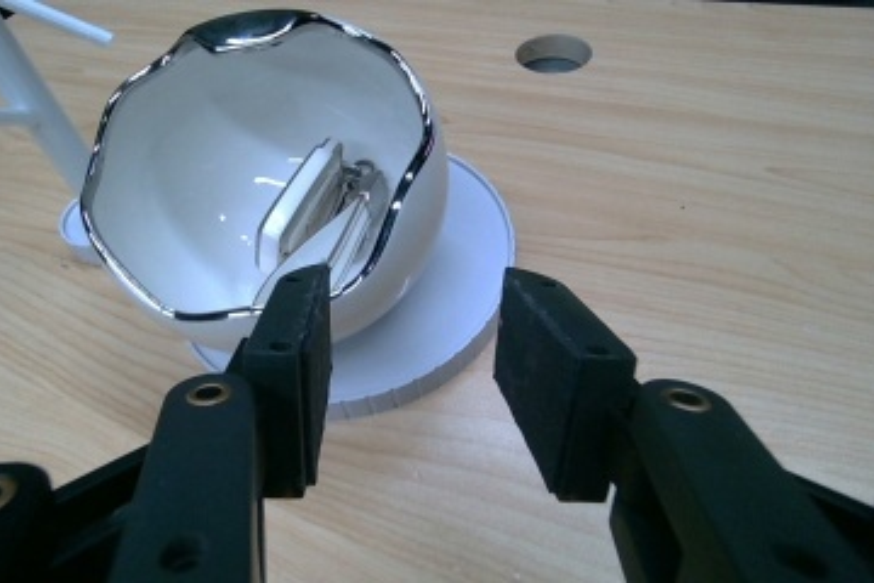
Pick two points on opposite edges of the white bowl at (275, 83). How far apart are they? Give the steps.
True span ~ 13.1 cm
Edges: (80, 194), (445, 162)
Apparent span = sqrt((445 - 80)**2 + (194 - 162)**2) = 366 px
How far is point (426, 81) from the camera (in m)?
0.36
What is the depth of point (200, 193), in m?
0.24
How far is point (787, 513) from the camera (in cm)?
5.1
